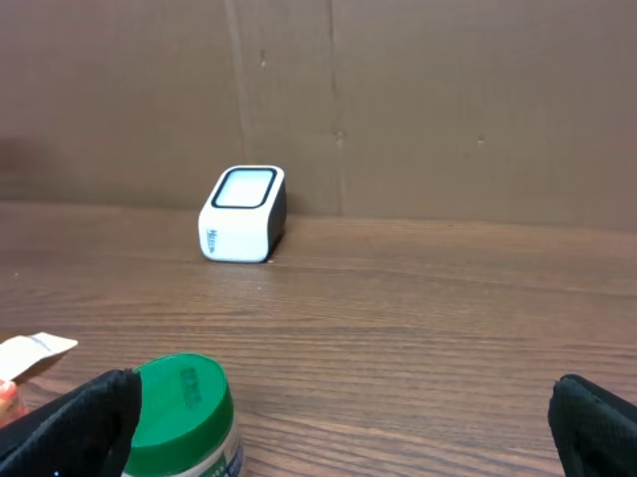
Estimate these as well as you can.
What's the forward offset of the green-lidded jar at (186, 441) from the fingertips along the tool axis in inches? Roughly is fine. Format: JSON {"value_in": 3}
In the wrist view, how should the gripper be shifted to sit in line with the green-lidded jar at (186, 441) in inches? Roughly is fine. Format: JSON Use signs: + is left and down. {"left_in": 3, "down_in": 4}
